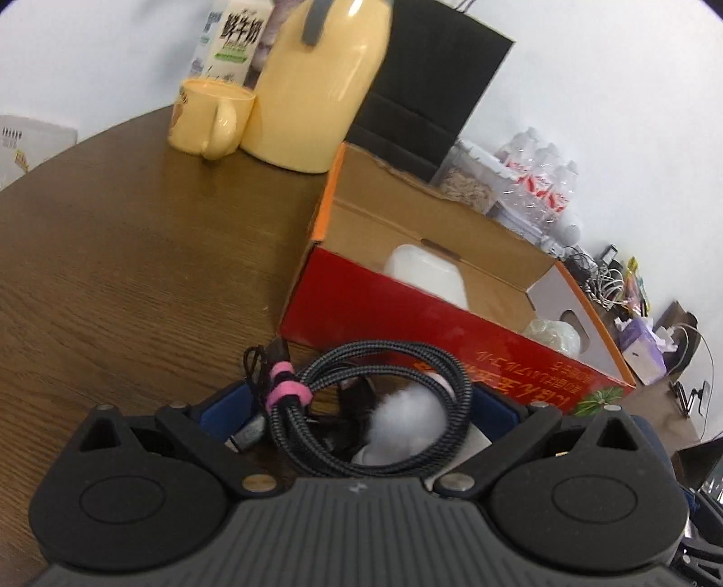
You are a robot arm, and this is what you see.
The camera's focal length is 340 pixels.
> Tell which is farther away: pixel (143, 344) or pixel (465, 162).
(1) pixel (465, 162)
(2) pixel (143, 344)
1
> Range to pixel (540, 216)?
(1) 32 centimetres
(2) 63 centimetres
2
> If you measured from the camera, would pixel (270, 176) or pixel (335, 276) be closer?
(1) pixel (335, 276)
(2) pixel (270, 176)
1
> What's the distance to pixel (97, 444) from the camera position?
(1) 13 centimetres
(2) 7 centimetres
2
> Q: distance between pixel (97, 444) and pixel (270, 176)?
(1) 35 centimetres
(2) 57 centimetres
1
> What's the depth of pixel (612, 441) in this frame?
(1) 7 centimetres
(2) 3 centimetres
1
